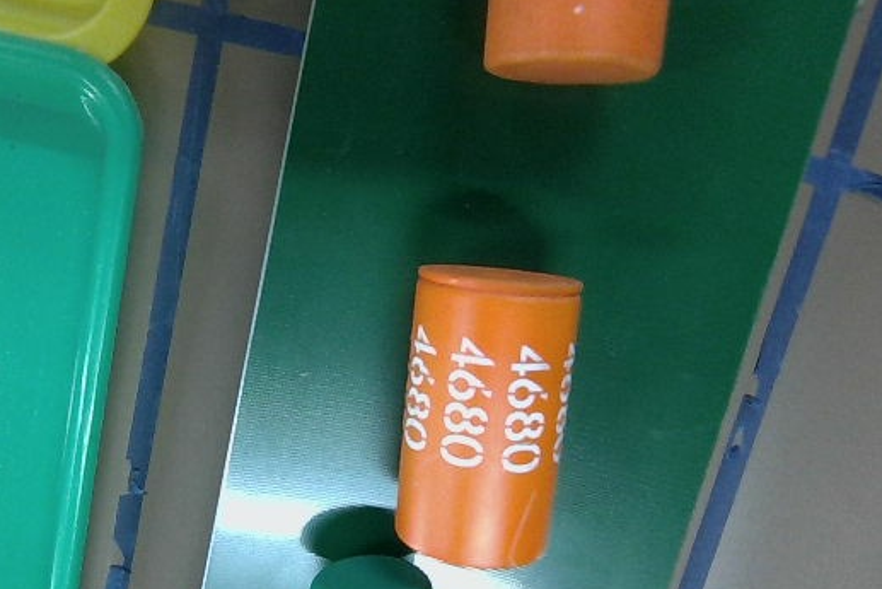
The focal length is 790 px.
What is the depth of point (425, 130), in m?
0.231
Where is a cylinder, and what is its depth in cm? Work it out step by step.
Location: (487, 419)
Edges: (405, 409), (563, 427)
Span in the image = sqrt((563 - 405)^2 + (427 - 409)^2) = 159 px
Physical span ≈ 4.4 cm
Depth = focal length * physical span / span in the image = 790 * 4.4 / 159 = 21.9 cm
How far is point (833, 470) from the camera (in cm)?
32.0
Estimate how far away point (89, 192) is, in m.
0.302
